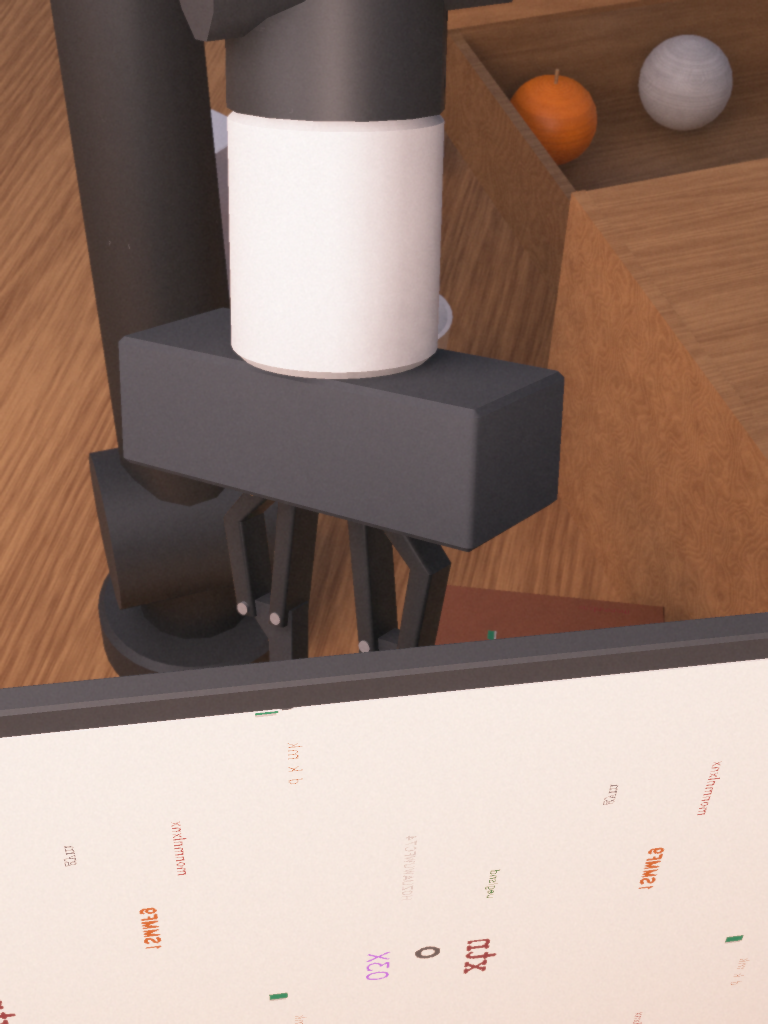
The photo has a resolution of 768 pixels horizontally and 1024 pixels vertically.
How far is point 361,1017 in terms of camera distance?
488 millimetres

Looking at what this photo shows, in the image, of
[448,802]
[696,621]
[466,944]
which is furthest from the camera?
[466,944]

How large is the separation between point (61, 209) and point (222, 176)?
290 millimetres

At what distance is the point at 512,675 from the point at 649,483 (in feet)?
1.812

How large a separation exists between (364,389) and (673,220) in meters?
0.473

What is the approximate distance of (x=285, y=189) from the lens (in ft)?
1.558

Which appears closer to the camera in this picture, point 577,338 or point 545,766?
point 545,766

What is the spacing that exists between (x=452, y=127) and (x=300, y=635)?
2.150 ft

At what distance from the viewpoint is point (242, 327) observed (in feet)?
1.652

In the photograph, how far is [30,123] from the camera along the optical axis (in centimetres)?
134.5

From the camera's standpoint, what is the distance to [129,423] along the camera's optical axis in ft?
1.800

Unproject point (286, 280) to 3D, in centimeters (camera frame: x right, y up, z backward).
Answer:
(-3.0, 7.1, -48.5)

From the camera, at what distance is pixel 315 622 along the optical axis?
0.969 metres

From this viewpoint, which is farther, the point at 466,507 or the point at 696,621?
the point at 466,507

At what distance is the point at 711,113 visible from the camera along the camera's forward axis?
1125mm

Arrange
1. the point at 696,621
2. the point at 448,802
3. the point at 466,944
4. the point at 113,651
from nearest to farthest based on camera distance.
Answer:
the point at 696,621, the point at 448,802, the point at 466,944, the point at 113,651

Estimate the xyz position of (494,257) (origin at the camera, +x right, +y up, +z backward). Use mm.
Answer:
(87, 199, -1232)

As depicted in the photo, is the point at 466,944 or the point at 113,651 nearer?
the point at 466,944

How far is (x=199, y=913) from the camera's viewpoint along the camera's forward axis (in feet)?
1.407

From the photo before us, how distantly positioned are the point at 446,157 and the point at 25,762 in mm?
1032

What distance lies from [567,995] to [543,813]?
0.358 feet

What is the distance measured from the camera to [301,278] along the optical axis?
19.01 inches

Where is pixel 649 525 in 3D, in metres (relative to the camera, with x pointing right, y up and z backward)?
(0.156, -0.008, -0.922)
